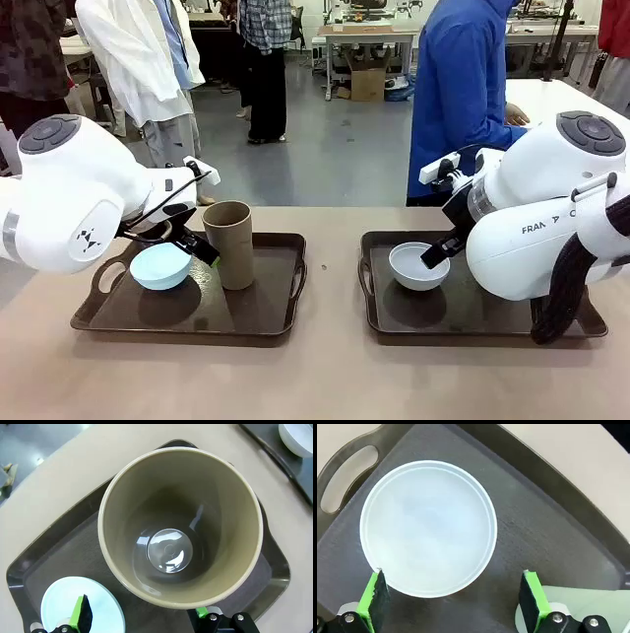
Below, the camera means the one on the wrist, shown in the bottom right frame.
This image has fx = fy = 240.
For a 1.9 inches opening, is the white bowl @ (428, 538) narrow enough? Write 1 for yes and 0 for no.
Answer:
0
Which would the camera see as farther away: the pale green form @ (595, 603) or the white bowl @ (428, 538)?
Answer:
The white bowl is the farther one.
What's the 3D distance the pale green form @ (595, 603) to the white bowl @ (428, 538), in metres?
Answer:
My estimate is 0.155 metres.
